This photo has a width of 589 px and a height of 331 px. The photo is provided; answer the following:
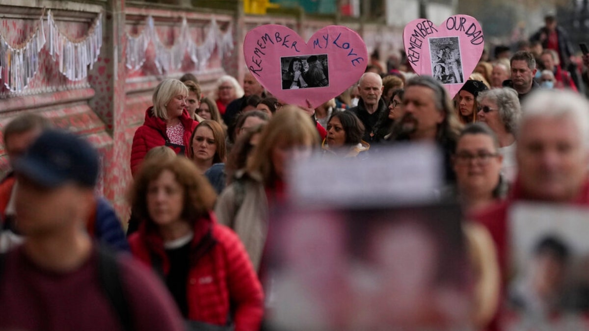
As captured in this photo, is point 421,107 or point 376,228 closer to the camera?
point 376,228

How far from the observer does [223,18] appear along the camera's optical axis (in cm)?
3644

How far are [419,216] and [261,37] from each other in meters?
12.2

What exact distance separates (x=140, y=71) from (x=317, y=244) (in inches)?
844

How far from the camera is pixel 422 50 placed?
18.2 metres

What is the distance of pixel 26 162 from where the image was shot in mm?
5533

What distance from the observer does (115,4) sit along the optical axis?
75.3ft

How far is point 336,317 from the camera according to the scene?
229 inches

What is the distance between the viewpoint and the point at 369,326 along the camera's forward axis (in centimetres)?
575

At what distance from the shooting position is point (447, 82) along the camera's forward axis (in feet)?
57.6

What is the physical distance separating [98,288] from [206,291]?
2.71 meters

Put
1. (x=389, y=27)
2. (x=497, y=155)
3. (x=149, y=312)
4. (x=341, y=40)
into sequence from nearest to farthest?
(x=149, y=312) < (x=497, y=155) < (x=341, y=40) < (x=389, y=27)

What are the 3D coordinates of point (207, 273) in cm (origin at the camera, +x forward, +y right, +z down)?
(817, -35, 44)

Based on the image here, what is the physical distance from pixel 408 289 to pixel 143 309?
0.76m

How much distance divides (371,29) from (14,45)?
160 ft

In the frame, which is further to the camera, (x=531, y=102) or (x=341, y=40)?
(x=341, y=40)

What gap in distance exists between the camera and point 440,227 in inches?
221

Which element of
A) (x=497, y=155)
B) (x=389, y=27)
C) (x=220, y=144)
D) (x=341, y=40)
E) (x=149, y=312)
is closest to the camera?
(x=149, y=312)

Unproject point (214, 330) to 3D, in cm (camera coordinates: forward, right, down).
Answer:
(821, -33, 68)

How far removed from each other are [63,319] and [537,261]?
4.43ft

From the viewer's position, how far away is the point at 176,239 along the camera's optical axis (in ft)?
27.2

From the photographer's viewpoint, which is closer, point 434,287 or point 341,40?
point 434,287

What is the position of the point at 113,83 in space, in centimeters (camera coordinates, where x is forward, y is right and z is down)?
(2308, -209, -94)
